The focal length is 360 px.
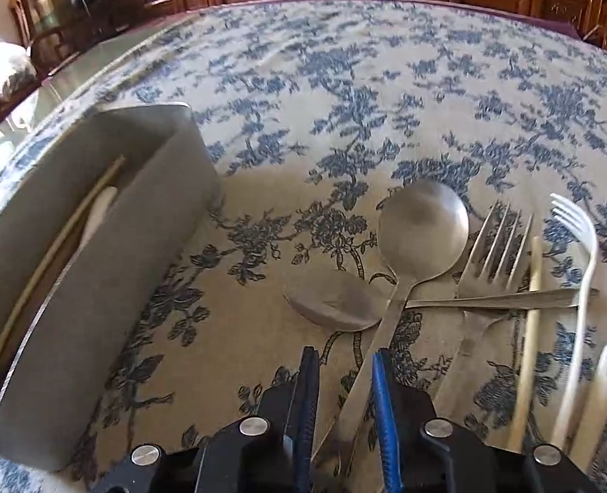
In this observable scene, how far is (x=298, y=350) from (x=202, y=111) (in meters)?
0.233

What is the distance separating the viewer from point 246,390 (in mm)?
133

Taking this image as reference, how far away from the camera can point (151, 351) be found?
0.151 meters

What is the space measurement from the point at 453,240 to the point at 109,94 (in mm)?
436

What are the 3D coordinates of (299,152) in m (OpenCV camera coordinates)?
(-0.003, -0.060, 0.222)

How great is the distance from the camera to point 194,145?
0.177m

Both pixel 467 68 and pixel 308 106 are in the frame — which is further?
pixel 467 68

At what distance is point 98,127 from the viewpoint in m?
0.218

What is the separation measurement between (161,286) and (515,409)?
17.2 cm

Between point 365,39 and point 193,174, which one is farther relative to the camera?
point 365,39

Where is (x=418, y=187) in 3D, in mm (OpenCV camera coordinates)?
(57, -30, 170)

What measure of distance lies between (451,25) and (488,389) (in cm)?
45.4

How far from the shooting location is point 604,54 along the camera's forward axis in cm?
32.9

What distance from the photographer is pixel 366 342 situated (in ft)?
0.451

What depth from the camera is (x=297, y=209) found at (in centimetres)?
19.0

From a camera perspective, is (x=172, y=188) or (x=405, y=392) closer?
(x=405, y=392)

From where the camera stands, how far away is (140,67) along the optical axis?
0.439m

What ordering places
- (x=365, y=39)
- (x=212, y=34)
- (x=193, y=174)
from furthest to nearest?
(x=212, y=34) → (x=365, y=39) → (x=193, y=174)

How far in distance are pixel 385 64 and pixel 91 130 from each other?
10.17 inches

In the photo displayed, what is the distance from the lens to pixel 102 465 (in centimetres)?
11.8

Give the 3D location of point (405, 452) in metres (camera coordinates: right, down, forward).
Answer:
(0.022, 0.046, 0.068)

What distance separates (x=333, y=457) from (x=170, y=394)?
2.92 inches

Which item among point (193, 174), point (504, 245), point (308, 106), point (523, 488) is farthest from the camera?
point (308, 106)
